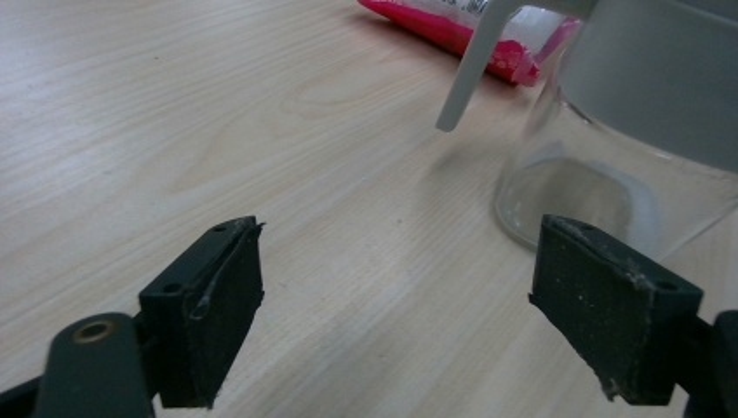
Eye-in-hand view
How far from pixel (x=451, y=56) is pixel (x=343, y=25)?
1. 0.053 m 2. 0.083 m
2
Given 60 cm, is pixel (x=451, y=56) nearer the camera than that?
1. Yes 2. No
1
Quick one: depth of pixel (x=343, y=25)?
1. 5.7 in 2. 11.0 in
2
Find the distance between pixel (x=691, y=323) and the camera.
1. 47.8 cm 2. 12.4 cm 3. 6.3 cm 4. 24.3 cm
3
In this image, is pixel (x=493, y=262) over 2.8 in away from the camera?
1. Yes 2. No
1
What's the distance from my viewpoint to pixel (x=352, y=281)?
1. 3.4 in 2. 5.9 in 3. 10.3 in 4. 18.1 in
2
